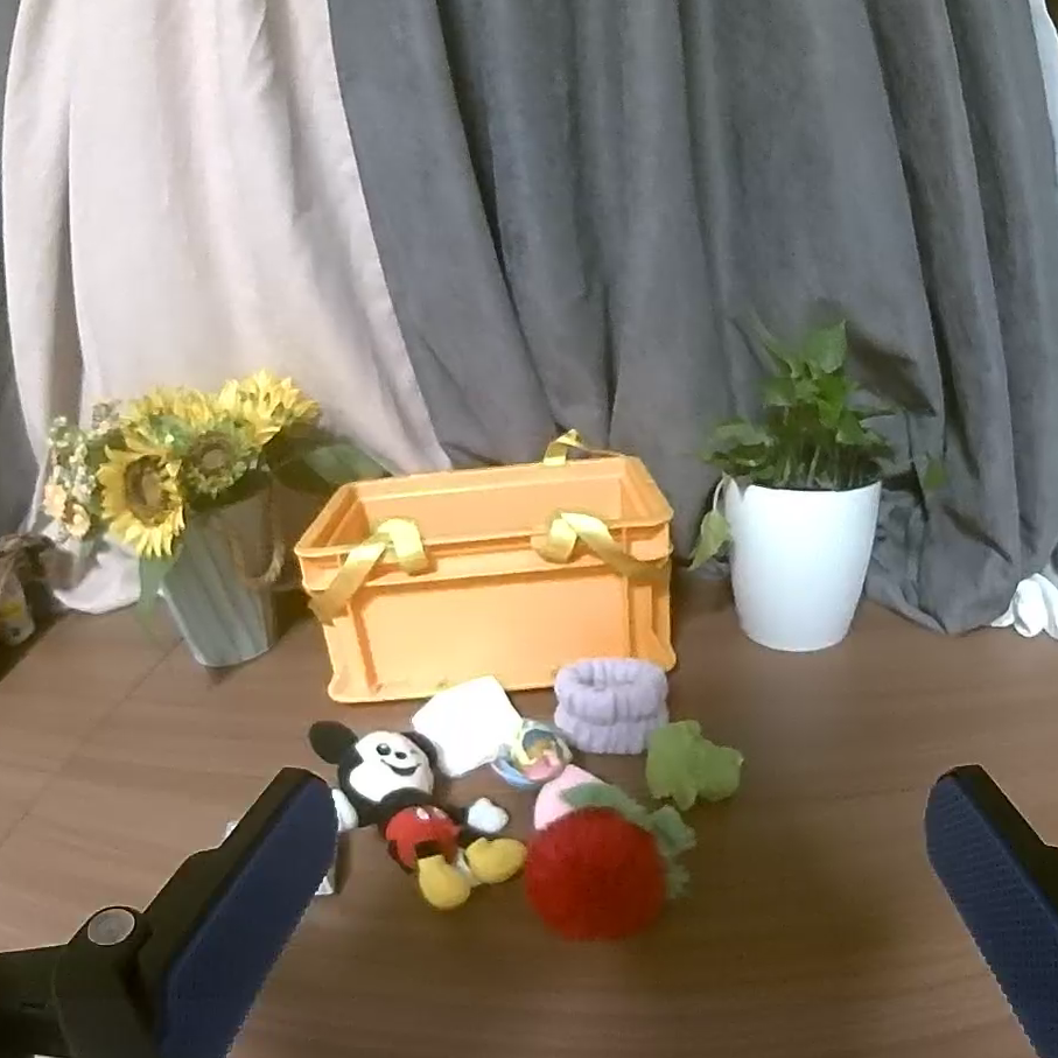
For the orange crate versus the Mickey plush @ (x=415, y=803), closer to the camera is the Mickey plush.
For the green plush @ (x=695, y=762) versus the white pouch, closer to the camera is the green plush.
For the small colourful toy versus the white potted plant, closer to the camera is the small colourful toy.
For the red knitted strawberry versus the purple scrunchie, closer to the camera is the red knitted strawberry.
